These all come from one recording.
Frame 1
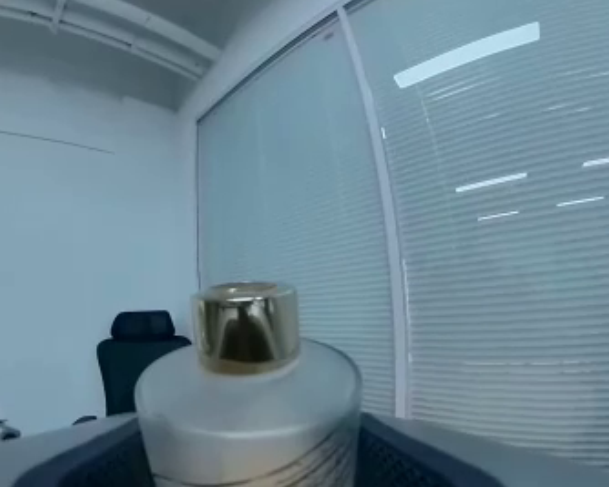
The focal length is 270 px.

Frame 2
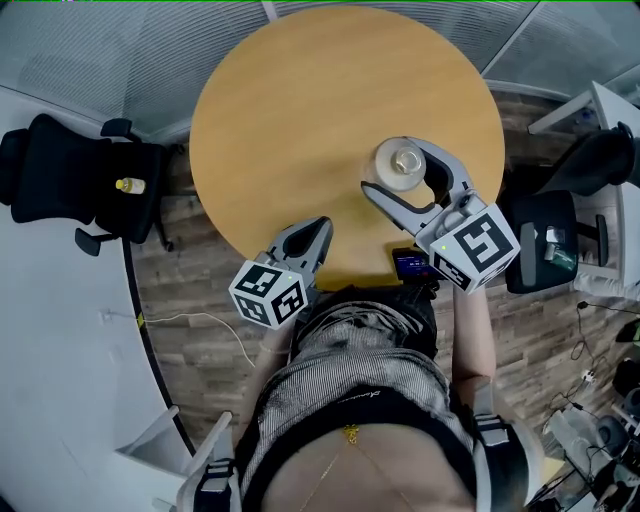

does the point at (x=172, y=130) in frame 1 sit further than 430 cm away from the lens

no

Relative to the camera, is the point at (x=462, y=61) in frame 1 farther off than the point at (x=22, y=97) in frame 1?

no

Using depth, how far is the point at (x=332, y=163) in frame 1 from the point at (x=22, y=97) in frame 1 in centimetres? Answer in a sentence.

Taking depth into account, the point at (x=332, y=163) in frame 1 and the point at (x=22, y=97) in frame 1 are 181.3 cm apart.

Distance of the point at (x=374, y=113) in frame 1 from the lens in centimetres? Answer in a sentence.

Looking through the camera, the point at (x=374, y=113) in frame 1 is about 92.6 cm away.

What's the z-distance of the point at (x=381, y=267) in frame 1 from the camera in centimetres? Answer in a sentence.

The point at (x=381, y=267) in frame 1 has a depth from the camera of 86.6 cm.

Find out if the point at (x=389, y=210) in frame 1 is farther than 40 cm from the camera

yes

